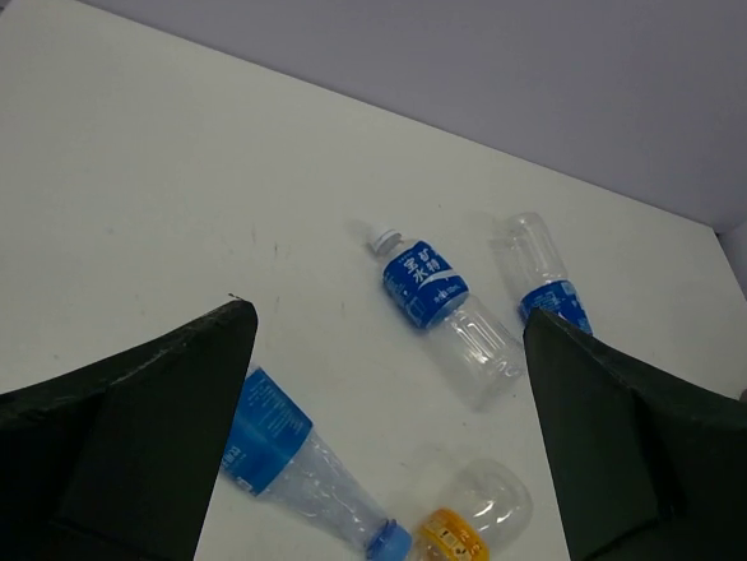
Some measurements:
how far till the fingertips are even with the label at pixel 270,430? 0.047 m.
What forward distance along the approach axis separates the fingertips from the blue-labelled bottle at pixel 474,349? 0.181 m.
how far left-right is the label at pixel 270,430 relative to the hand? Left: 0.090 m.
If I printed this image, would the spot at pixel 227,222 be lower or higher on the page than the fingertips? Higher.
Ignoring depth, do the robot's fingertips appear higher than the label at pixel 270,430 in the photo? Yes.
